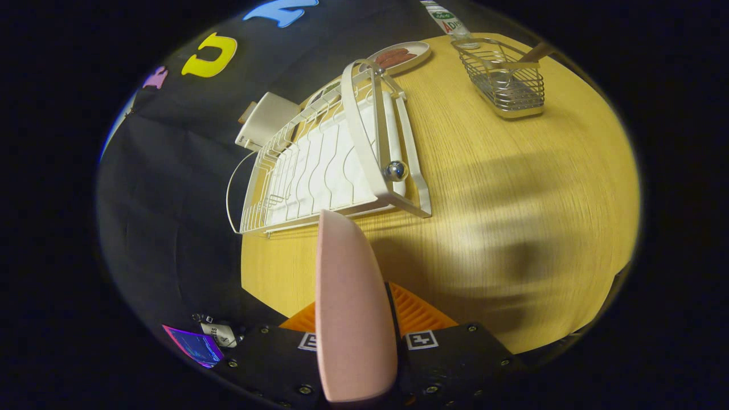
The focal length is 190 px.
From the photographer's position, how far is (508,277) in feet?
0.385

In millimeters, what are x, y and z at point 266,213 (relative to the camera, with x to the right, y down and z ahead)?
(-249, 2, 398)

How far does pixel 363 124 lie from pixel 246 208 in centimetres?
38.9

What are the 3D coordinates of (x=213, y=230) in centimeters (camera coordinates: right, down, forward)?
(-81.1, 10.8, 70.8)

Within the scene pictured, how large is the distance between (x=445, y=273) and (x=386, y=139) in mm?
147

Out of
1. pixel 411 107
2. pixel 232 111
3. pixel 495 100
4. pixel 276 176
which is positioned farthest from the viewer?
pixel 232 111

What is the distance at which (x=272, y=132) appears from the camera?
41.7 cm

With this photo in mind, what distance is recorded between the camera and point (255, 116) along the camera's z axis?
37.1 cm

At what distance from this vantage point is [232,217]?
32.00 inches

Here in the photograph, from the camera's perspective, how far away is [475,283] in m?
0.135

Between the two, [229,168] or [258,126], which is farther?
[229,168]

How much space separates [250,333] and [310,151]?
380mm

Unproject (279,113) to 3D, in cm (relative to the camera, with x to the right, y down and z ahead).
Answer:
(-27.5, -34.3, 44.0)

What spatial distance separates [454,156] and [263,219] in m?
0.433

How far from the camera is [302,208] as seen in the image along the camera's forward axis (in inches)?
12.76

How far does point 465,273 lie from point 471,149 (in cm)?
14.3

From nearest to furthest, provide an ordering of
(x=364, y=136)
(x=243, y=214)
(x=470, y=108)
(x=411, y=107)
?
1. (x=364, y=136)
2. (x=470, y=108)
3. (x=411, y=107)
4. (x=243, y=214)

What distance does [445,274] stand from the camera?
15.6 cm

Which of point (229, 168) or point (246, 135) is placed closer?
point (246, 135)

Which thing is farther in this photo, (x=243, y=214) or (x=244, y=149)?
(x=244, y=149)

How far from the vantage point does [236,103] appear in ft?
1.674

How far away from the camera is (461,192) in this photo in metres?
0.167
